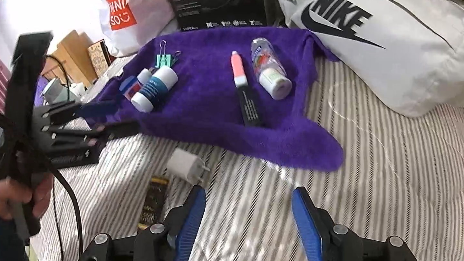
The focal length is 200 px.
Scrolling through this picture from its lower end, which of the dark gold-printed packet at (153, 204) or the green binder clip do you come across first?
The dark gold-printed packet

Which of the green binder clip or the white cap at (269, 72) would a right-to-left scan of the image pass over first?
The white cap

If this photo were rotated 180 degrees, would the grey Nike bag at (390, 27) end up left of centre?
Yes

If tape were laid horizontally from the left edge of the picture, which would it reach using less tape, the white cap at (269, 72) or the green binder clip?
The green binder clip

